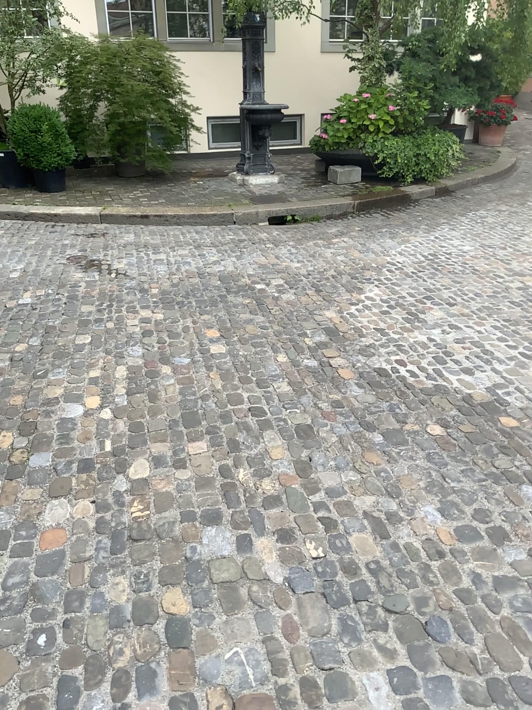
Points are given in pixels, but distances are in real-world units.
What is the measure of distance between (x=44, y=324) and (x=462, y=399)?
2.67m

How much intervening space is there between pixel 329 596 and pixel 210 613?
0.39 metres

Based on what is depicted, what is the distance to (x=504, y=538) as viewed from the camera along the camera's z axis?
2148 mm

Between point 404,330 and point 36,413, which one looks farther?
point 404,330

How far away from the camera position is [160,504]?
7.58 ft

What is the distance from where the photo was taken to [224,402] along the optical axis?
3051 mm

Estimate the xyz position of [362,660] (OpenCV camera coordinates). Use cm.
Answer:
(28, 91, 171)

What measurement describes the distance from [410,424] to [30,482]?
173 cm

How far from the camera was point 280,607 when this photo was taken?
6.12ft

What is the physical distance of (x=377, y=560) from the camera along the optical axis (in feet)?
6.74

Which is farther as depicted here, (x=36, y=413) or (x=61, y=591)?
(x=36, y=413)

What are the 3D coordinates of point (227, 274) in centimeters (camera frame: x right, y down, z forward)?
(-32, -61, 496)

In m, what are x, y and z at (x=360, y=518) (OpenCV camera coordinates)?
(0.36, 0.65, 2.25)

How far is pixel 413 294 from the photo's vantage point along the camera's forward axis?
4543 millimetres

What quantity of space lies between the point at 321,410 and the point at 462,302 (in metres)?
1.95

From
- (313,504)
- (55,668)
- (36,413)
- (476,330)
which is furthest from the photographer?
(476,330)

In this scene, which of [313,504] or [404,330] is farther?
[404,330]

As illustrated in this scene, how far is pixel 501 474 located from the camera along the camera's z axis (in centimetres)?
251

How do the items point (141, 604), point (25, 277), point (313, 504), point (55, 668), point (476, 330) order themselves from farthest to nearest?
point (25, 277) > point (476, 330) > point (313, 504) > point (141, 604) > point (55, 668)

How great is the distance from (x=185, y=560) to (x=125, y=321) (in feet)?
7.38

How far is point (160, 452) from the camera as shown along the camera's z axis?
8.65 ft

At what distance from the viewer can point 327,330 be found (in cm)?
391

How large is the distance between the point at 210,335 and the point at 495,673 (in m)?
2.56
